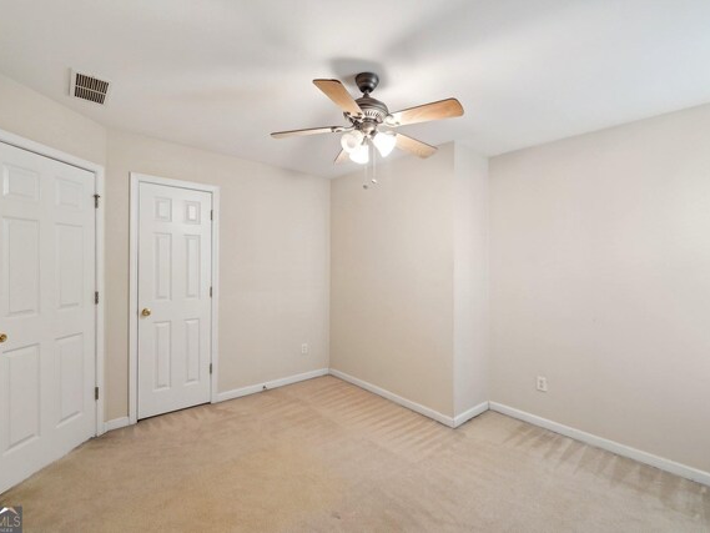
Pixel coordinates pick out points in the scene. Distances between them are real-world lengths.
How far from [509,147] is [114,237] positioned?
354 centimetres

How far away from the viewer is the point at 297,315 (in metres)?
4.00

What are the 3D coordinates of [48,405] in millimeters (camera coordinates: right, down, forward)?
(-2117, 953, 2210)

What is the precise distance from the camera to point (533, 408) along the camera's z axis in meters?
3.05

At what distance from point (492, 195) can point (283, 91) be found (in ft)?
7.22

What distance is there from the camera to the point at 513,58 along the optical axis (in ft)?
5.87

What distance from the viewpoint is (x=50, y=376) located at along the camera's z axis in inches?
87.8

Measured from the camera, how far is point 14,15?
4.74 feet

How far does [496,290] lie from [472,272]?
35cm

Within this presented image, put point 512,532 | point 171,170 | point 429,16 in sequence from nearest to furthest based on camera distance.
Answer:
point 429,16, point 512,532, point 171,170

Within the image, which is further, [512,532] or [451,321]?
[451,321]

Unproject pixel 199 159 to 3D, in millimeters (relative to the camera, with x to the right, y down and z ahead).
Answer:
(-1522, -1045, 3180)

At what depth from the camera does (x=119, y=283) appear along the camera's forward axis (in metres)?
2.74

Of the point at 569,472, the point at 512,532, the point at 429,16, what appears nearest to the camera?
the point at 429,16

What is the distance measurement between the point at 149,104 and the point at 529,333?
11.7 ft

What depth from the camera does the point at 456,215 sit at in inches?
118

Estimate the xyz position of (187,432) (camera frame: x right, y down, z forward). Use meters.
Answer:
(-1.39, 1.38, 2.71)

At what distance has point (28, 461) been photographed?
2.07 m

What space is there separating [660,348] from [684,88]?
67.1 inches

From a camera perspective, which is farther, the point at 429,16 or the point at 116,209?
the point at 116,209

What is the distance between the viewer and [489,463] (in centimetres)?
242

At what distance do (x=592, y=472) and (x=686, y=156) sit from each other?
224 cm

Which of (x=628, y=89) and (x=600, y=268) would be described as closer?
(x=628, y=89)
